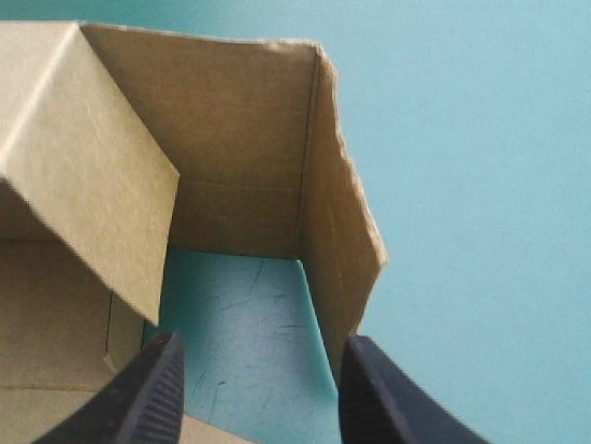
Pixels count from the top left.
Ignoring sideways offset, the box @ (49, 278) is ahead of the fingertips along the gripper's pointing direction by 22 centimetres.
For the fingers to line up with the box, the hand should shift 14 centimetres to the left.
